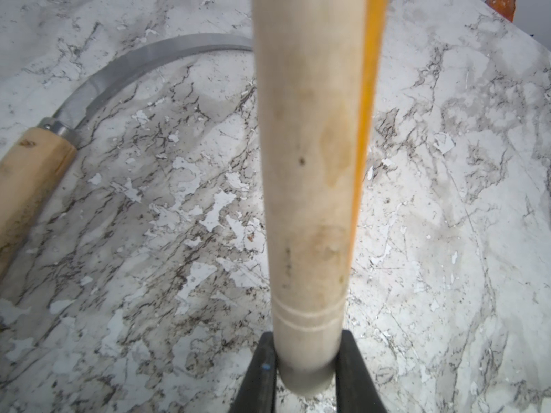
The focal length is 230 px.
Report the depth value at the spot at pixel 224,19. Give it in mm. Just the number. 212
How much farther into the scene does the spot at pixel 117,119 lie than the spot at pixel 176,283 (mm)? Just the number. 32
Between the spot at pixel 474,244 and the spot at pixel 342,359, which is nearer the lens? spot at pixel 342,359
